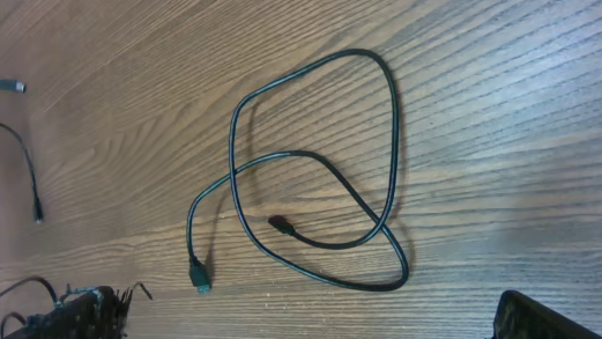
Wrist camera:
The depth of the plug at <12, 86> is 60.3 cm.
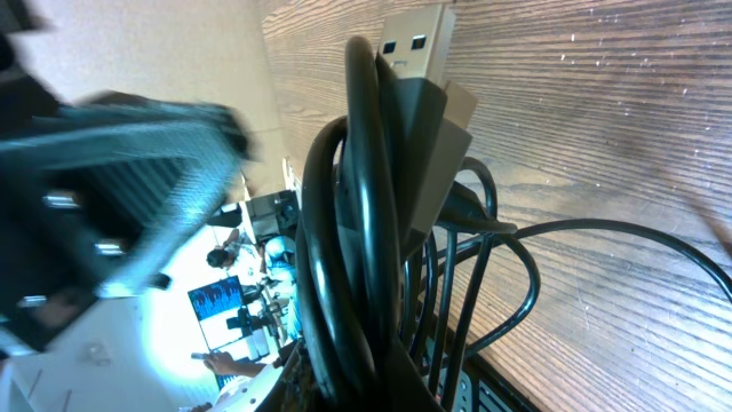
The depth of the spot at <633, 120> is 18.0 cm.
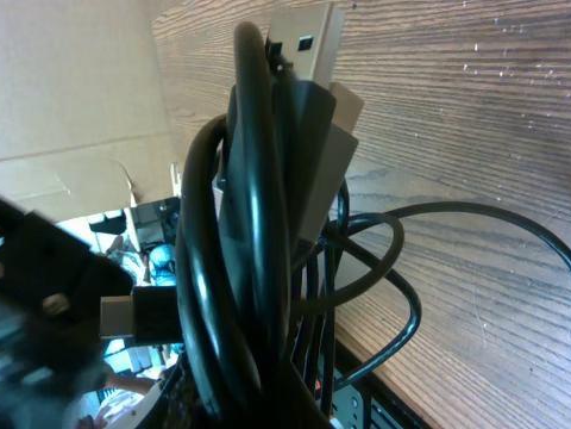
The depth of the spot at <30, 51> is 65.9 cm.
